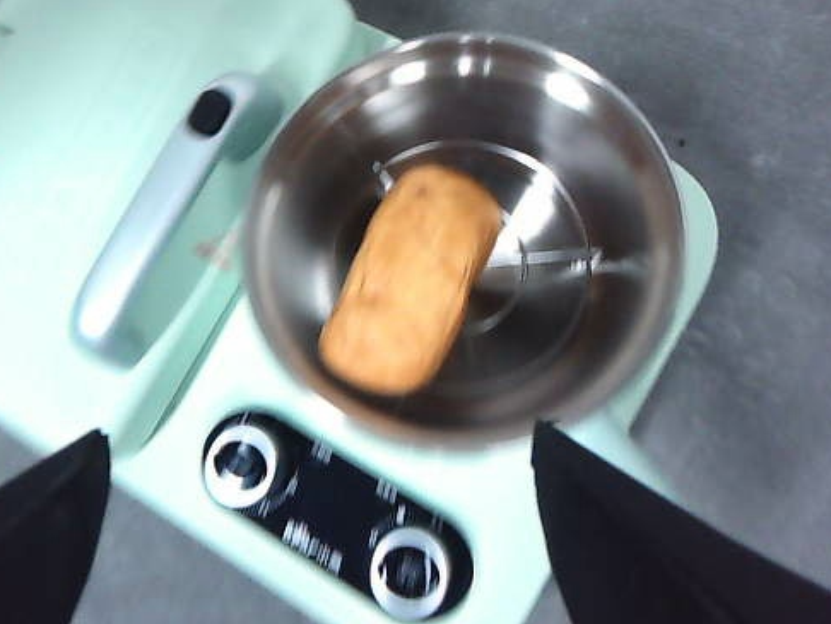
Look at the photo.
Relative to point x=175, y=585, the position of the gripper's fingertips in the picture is higher.
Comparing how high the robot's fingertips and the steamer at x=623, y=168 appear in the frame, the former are lower.
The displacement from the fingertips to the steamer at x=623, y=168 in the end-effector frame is 10.0 centimetres right, 1.0 centimetres up and 14.8 centimetres forward.
